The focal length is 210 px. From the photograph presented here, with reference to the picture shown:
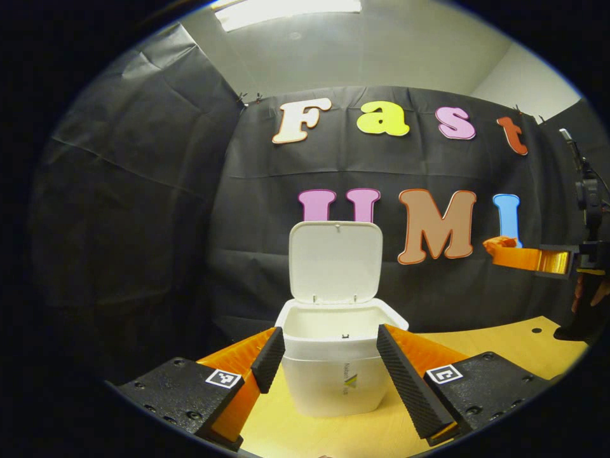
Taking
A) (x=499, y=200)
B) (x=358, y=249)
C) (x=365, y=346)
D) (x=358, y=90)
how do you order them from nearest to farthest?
(x=365, y=346)
(x=358, y=249)
(x=499, y=200)
(x=358, y=90)

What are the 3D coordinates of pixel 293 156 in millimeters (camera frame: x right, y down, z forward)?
(-54, -352, 817)

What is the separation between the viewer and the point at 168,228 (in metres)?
0.57

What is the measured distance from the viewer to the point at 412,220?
63.1cm

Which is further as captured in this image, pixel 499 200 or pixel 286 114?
pixel 286 114

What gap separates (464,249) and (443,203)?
0.22 m

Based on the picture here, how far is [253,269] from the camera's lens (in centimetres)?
80.1

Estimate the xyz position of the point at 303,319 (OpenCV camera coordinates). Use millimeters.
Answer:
(-8, 219, 390)

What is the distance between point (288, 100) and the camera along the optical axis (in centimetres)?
88.3

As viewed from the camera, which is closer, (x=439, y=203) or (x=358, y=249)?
(x=358, y=249)

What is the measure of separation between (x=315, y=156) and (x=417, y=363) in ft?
2.72

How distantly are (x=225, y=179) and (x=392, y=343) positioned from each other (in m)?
0.93

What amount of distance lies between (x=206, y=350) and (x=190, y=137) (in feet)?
3.30

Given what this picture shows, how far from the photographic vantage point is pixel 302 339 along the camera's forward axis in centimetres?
23.6

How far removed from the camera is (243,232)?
0.83 metres

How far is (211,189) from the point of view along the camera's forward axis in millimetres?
813

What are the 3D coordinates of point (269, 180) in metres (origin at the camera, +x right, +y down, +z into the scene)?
(-0.157, -0.237, 0.849)

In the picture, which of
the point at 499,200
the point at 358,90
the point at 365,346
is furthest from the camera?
the point at 358,90

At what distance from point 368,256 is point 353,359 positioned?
0.767 feet

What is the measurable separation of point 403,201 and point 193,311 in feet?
3.08

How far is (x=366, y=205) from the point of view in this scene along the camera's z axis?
698mm

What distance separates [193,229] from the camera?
2.330 feet
